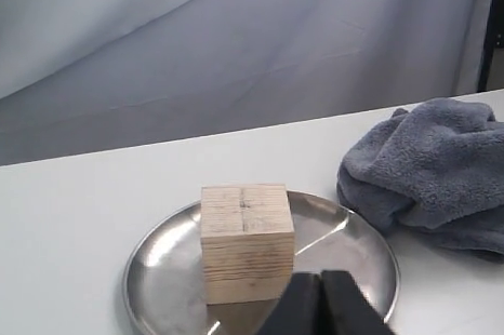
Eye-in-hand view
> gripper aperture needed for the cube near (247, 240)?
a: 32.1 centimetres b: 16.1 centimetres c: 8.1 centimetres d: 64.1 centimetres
c
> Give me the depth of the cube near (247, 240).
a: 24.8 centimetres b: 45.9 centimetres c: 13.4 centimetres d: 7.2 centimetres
b
